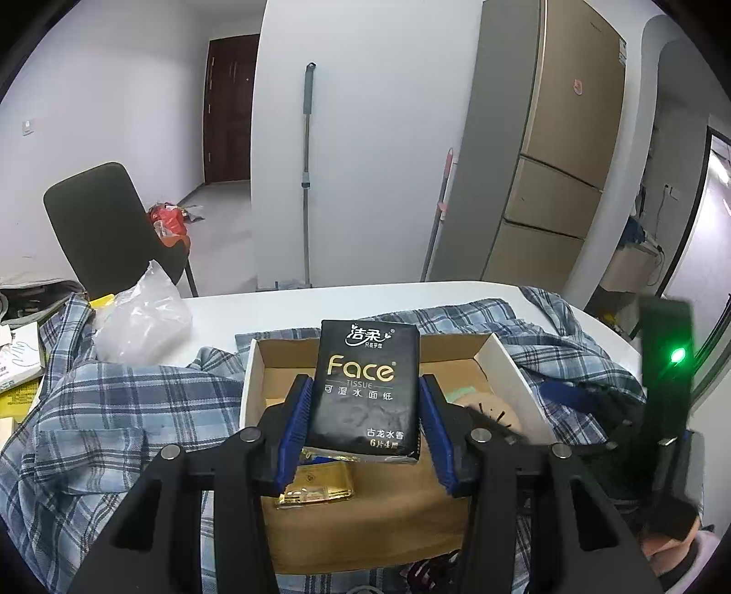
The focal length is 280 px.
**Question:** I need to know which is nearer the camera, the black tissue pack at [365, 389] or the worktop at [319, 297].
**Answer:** I'd say the black tissue pack.

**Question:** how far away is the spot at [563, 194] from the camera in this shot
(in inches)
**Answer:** It's roughly 32.1 in from the lens.

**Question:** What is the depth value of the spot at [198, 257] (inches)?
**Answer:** The depth is 71.1 in.

